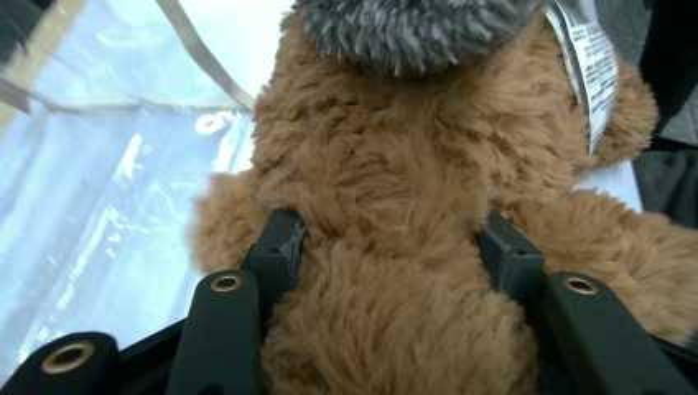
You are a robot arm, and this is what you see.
Is it point (25, 246) or point (145, 313) that's farther from the camera?
Answer:
Point (25, 246).
How far does point (83, 318) lie from the point of view of this shot?
Answer:
9.2 inches.
Has point (417, 81) got more than 7 inches of space between it and the camera?
Answer:
No.
What depth would a depth sensor at the camera report for point (468, 152)?
Answer:
3.6 inches.
depth from camera for point (410, 158)
Answer:
3.7 inches.
